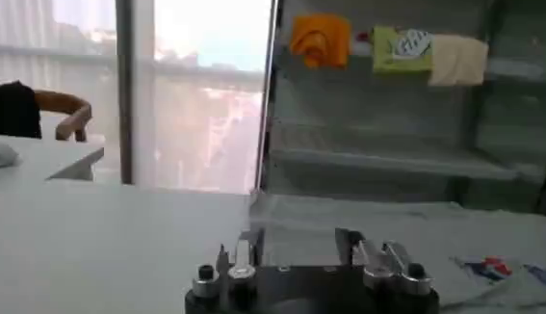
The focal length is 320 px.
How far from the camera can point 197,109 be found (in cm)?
161.9

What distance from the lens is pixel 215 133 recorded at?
5.402 feet

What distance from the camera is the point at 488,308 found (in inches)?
12.44

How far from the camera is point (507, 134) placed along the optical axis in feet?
3.946

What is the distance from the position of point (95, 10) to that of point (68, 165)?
125.7 cm

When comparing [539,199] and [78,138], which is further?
[78,138]

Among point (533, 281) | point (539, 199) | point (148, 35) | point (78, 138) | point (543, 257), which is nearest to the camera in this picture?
point (533, 281)

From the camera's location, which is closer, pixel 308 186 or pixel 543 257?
pixel 543 257

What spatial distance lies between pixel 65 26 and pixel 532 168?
80.49 inches

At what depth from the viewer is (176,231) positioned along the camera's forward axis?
0.403m

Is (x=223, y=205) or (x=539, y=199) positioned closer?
(x=223, y=205)

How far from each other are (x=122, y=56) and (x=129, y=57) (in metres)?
0.029

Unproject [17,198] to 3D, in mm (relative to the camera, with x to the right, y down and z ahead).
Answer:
(-348, 57, 441)

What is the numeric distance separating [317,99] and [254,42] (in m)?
0.424

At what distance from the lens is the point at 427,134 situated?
145.9cm

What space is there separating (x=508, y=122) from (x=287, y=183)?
928 millimetres

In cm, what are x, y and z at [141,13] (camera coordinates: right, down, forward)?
(-62.0, -67.7, 150.9)

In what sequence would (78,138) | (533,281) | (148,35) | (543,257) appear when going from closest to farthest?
1. (533,281)
2. (543,257)
3. (78,138)
4. (148,35)

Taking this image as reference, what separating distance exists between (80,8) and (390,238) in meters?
1.708

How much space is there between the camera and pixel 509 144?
1.181 metres

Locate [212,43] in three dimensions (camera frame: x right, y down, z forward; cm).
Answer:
(-28.9, -54.2, 153.4)

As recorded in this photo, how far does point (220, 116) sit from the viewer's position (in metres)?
1.623

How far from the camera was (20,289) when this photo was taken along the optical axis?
286 millimetres
